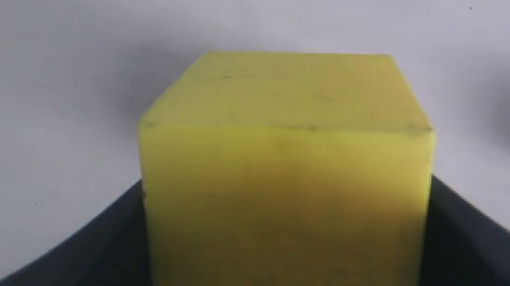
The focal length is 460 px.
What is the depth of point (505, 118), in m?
0.29
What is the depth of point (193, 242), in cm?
9.1
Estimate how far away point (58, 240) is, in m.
0.34
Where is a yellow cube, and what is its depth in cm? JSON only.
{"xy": [286, 162], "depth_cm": 8.4}
